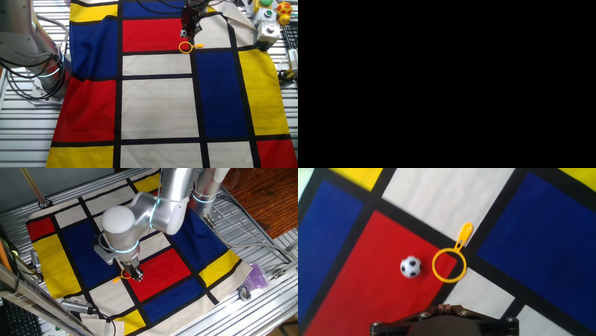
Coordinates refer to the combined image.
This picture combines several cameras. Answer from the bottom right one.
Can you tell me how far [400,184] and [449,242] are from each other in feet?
0.417

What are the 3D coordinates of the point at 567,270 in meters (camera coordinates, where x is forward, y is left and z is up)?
(0.352, -0.198, -0.034)

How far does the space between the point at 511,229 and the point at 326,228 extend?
321 mm

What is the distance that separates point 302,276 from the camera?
390 millimetres

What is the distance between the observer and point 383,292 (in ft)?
1.254

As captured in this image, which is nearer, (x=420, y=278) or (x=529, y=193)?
(x=529, y=193)

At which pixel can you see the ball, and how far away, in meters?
[410,267], 0.340 meters

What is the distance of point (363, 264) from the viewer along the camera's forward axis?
0.378 m

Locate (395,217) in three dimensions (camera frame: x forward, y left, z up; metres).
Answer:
(0.363, 0.092, 0.056)

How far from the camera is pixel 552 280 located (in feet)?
1.169

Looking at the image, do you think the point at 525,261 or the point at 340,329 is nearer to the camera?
the point at 525,261

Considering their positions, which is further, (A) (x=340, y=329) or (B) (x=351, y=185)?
(A) (x=340, y=329)

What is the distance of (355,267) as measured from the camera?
1.246 feet

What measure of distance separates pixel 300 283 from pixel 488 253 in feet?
1.141

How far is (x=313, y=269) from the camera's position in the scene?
1.267 ft

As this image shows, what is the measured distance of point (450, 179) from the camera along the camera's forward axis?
348 millimetres

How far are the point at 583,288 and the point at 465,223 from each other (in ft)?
0.742

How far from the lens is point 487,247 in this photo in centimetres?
35.8

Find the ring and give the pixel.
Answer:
(449, 265)
